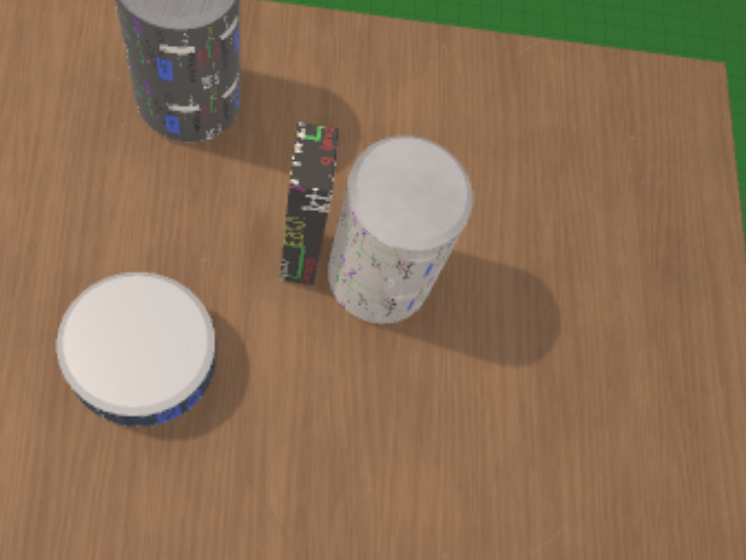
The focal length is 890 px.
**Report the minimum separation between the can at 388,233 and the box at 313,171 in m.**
0.008

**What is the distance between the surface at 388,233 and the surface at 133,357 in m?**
0.162

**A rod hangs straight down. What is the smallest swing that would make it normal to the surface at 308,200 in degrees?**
89

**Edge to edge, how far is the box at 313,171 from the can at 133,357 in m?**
0.053

